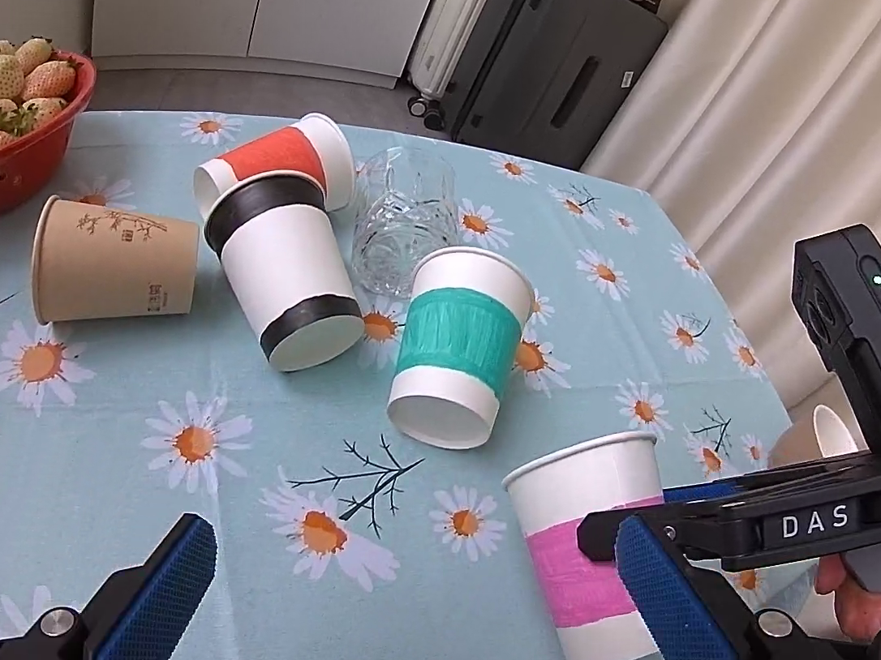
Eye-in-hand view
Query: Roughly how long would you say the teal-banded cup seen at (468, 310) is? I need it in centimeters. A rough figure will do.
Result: My estimate is 11 cm.
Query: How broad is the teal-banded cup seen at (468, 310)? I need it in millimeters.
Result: Maybe 58 mm.
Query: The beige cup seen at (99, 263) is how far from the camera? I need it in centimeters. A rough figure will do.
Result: I'd estimate 20 cm.
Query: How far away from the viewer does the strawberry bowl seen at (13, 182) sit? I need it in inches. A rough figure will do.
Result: Looks like 9 in.
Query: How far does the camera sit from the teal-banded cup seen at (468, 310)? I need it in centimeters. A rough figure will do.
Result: Its depth is about 25 cm.
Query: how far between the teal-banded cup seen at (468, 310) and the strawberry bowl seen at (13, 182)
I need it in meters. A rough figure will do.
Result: About 0.31 m, straight-line.
